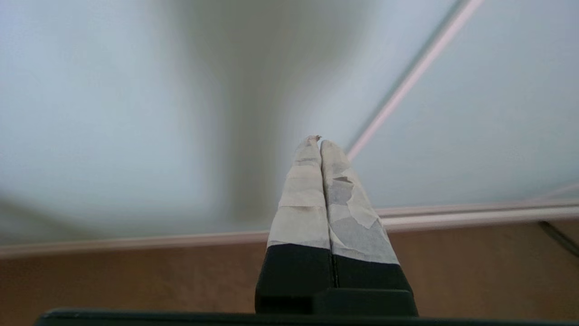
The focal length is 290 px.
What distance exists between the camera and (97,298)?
694 millimetres

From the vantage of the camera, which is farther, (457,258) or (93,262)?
(457,258)

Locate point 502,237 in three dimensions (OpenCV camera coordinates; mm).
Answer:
(713, 244, 977)

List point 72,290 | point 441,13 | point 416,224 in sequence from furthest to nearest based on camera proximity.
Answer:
point 416,224 → point 72,290 → point 441,13

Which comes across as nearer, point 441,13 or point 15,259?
point 441,13

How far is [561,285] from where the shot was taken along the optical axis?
0.934 metres

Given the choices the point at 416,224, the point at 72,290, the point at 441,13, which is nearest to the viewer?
the point at 441,13

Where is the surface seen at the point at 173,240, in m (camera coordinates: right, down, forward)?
(-0.303, 0.196, 0.753)

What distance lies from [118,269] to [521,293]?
1.173m

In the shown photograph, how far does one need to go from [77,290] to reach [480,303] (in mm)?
1090

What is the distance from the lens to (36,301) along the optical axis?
0.671 meters

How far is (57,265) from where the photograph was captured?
709 millimetres

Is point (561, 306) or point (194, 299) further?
point (561, 306)

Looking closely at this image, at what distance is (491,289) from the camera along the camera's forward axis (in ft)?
2.900

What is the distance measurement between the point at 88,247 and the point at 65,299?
4.77 inches

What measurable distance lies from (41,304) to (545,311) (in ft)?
4.524

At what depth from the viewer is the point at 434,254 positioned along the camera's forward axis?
2.917ft

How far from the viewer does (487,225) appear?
0.984 m

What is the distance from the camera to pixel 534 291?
0.912m

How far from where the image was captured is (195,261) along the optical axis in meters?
0.767

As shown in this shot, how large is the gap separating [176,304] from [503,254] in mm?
1008

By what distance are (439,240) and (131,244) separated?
2.914 feet

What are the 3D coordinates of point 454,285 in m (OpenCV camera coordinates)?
(0.486, 0.359, 0.862)
